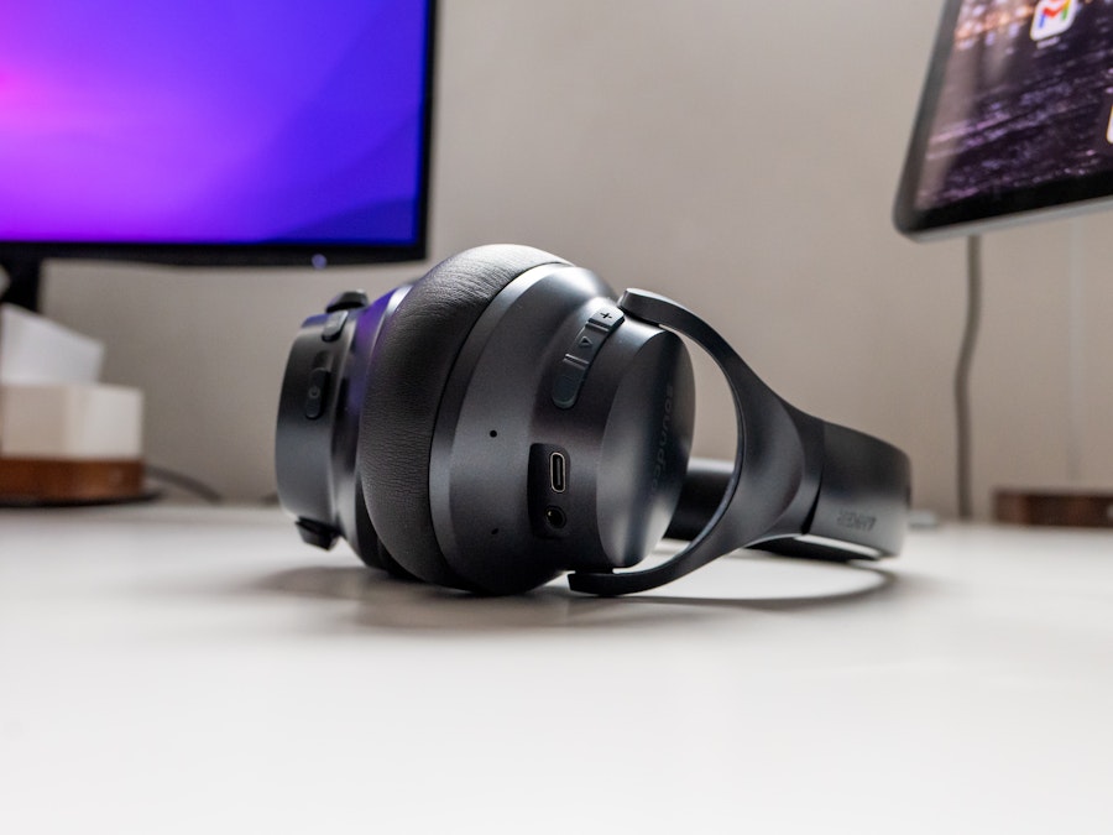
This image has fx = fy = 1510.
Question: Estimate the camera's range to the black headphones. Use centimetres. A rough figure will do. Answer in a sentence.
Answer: Along the camera's viewing axis, the black headphones is 39 cm out.

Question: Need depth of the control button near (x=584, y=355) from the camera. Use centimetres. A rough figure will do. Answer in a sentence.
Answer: The camera is separated from the control button near (x=584, y=355) by 39 cm.

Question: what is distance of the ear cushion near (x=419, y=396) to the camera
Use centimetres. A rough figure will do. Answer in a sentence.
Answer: Seen from the camera, the ear cushion near (x=419, y=396) lies at a depth of 39 cm.

